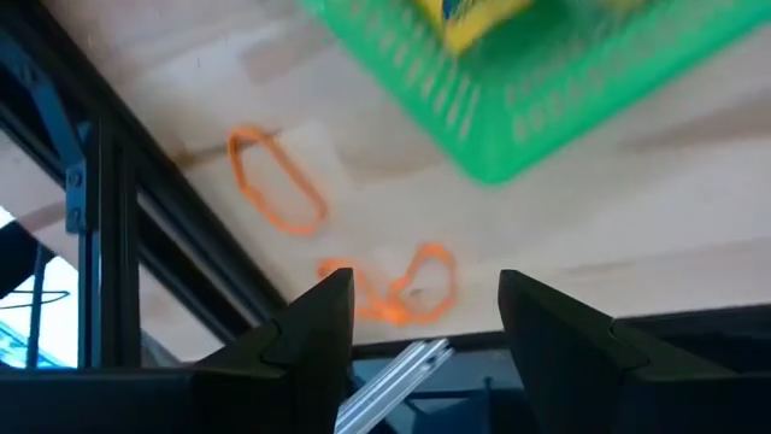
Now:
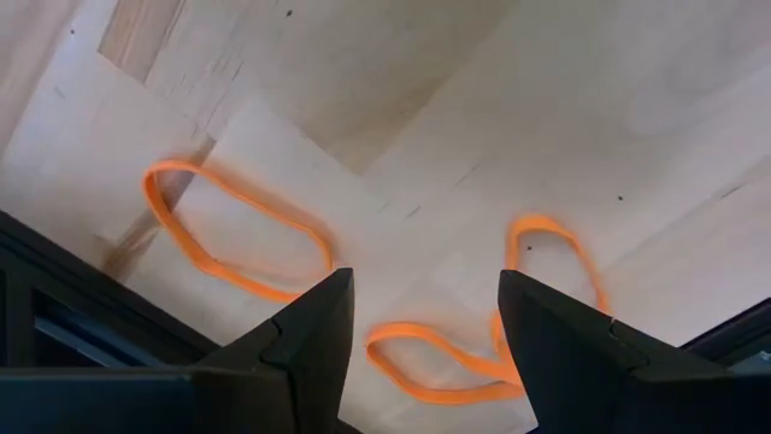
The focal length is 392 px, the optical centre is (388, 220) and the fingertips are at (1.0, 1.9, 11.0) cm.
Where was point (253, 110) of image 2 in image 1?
[312, 130]
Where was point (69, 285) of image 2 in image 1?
[154, 166]
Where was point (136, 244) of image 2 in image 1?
[204, 157]
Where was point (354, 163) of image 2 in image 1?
[357, 182]
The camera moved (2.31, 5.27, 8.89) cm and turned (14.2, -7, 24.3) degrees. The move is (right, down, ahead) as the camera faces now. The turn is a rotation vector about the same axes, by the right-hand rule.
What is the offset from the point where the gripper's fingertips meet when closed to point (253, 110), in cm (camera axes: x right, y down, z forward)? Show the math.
Same point in image 1: (312, 130)
Lens distortion: small
With the camera's turn undone = (312, 130) rotated by (-14.2, 7, -24.3) degrees = (351, 255)
Shift in y = 255 - 110 = 145 px
Pixels from centre = 255 - 220 = 35 px
Depth = (focal length * move down - pixels from centre * move ahead) / shift = (392 * 5.27 - 35 * 8.89) / 145 = (2065.84 - 311.15) / 145 = 1754.69 / 145 = 12.1 cm
Right of the camera = (x - centre x) * depth / focal length = (253 - 388) * 12.1 / 392 = -4.2 cm
Down from the camera = (y - centre y) * depth / focal length = (110 - 220) * 12.1 / 392 = -3.4 cm
Offset = (right, down, depth) - fingertips = (-4.2, -3.4, 12.1) - (1.0, 1.9, 11.0) = (-5.2, -5.3, 1.1) cm
If I closed now, would that point be between the fingertips? no
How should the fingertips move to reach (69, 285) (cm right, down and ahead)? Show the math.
Same point in image 1: (154, 166)
Lens distortion: small
With the camera's turn undone = (154, 166) rotated by (-14.2, 7, -24.3) degrees = (227, 349)
Shift in x = 227 - 69 = 158 px
Pixels from centre = 227 - 388 = -161 px
Depth = (focal length * move right - pixels from centre * move ahead) / shift = (392 * 2.31 - (-161) * 8.89) / 158 = (905.52 - (-1431.29)) / 158 = 2336.81 / 158 = 14.8 cm
Right of the camera ~ -12.2 cm
Down from the camera ~ 2.5 cm
Offset = (right, down, depth) - fingertips = (-12.2, 2.5, 14.8) - (1.0, 1.9, 11.0) = (-13.2, 0.6, 3.8) cm
If I closed now, would that point be between the fingertips? no
